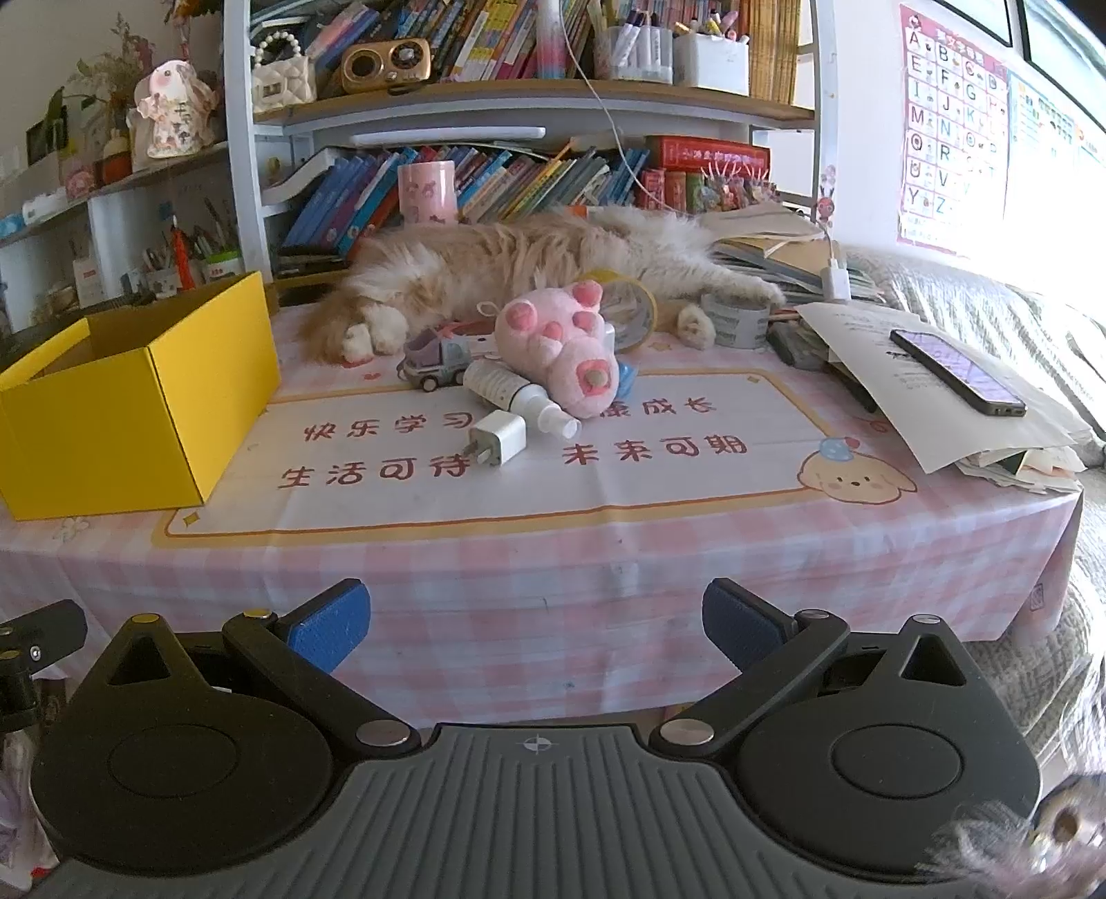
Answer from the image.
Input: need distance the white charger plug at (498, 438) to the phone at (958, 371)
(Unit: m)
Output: 0.414
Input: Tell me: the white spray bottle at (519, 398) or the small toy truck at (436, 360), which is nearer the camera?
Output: white spray bottle
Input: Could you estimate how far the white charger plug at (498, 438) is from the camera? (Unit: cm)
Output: 32.4
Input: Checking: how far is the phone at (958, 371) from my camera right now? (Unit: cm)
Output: 34.8
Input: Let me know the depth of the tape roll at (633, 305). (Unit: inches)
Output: 19.2
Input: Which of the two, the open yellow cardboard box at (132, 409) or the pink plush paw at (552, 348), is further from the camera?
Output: pink plush paw
